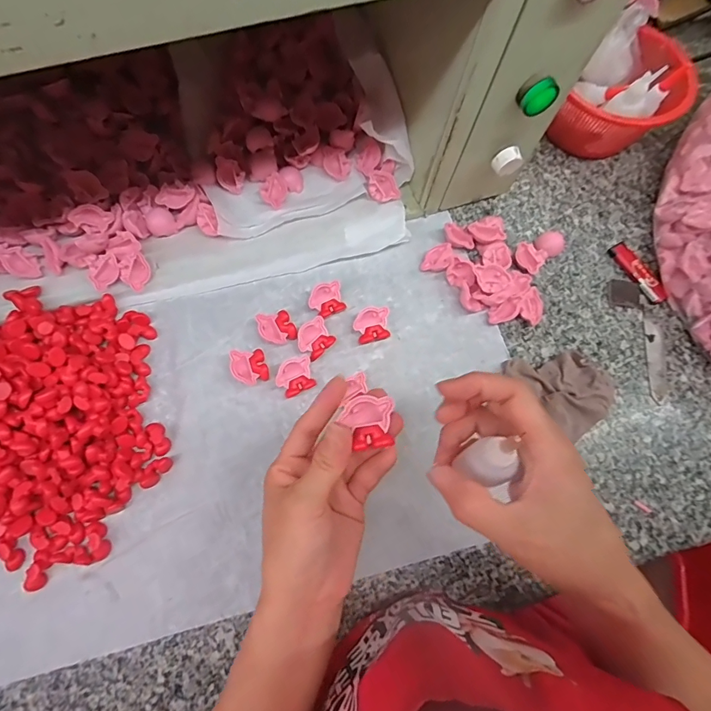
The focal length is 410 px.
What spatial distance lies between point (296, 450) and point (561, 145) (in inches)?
19.23

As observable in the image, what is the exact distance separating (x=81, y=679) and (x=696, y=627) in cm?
82.9

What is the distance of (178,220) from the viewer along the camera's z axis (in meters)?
0.41

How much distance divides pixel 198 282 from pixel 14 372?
17.7 centimetres

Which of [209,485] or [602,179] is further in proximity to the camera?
[602,179]

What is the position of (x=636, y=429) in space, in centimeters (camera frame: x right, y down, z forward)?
(26.8, 7.2, 41.5)

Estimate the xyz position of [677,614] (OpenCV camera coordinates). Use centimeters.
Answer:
(50.1, 40.8, 67.3)

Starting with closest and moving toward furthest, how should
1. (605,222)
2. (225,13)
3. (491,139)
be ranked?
1. (225,13)
2. (491,139)
3. (605,222)

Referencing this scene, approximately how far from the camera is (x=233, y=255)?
16.48 inches

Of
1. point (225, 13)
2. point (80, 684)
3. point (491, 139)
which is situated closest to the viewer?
point (225, 13)

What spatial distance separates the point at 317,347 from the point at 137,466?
0.19m

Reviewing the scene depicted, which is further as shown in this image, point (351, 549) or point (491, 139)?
point (491, 139)

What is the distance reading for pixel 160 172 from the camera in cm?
41.8

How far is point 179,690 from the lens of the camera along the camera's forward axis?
0.31m

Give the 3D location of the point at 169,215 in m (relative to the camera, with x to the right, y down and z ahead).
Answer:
(-0.192, -0.143, 0.410)

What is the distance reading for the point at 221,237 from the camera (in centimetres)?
41.3

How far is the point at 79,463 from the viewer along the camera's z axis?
0.33 m

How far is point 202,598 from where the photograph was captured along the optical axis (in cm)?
32.7

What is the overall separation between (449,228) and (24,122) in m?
0.45

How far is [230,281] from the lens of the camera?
1.378ft

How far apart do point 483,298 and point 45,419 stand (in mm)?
411

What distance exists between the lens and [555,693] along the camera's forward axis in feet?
0.67

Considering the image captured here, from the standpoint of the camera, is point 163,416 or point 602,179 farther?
point 602,179
